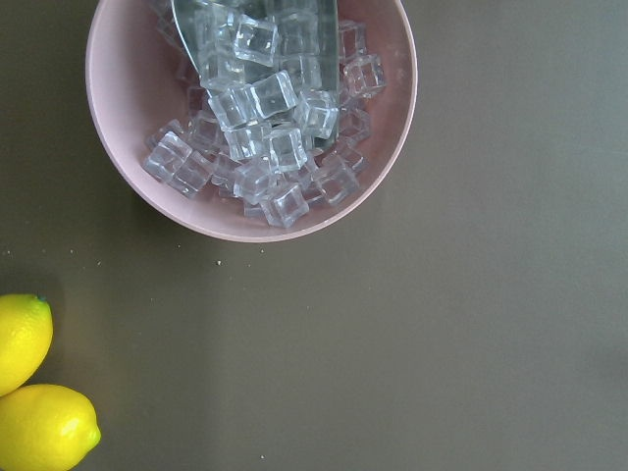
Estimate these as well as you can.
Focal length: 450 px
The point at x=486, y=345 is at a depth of 0.402 meters.
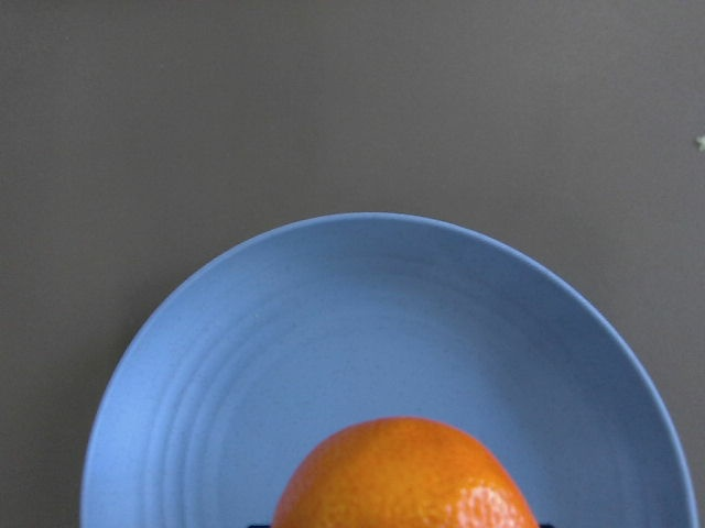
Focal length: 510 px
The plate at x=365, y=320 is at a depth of 0.224 meters.
